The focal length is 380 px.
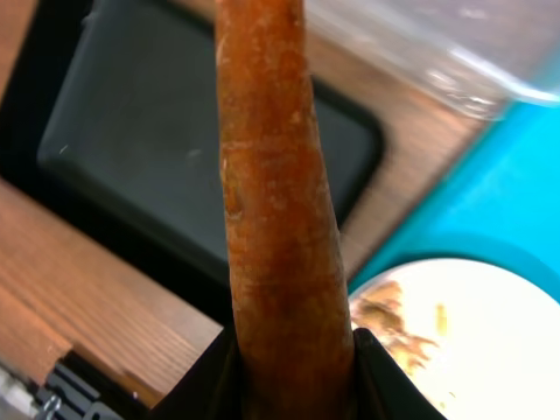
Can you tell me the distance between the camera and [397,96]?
0.876 ft

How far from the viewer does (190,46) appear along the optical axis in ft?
0.958

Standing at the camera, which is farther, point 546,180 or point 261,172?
point 546,180

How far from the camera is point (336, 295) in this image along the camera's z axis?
3.26 inches

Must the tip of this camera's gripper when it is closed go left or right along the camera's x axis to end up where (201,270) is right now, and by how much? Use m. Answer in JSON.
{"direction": "left", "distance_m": 0.069}

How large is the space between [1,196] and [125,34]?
0.618 feet

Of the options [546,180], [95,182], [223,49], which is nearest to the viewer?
[223,49]

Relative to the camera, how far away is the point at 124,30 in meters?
0.302

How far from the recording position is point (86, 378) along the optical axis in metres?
0.358

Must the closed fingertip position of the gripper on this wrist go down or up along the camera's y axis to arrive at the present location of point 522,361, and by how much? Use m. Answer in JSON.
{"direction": "down", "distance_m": 0.078}

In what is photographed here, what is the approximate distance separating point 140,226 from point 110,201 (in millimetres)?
34

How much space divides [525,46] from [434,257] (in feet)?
0.509

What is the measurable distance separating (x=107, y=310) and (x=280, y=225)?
32.1 cm

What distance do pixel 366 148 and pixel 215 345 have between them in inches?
8.74

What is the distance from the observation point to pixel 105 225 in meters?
0.331

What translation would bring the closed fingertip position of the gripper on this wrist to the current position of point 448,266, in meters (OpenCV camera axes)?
(0.118, 0.007, 0.172)

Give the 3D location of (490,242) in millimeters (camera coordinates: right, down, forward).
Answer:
(153, 23, 267)

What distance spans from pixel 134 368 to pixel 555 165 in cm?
38.2

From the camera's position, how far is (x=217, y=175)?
30.4cm

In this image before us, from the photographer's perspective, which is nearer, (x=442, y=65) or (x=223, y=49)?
(x=223, y=49)

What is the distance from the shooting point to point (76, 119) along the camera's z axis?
323mm

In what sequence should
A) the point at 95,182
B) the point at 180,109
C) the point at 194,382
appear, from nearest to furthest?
the point at 194,382
the point at 180,109
the point at 95,182

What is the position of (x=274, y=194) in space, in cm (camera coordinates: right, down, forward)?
(-0.1, -0.3, 8.3)

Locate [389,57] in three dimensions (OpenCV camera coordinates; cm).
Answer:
(7.7, -10.7, 26.2)

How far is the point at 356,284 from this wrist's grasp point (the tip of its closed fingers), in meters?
0.203

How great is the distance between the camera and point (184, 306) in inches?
13.03

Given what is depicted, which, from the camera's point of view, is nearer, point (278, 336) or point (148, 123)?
point (278, 336)
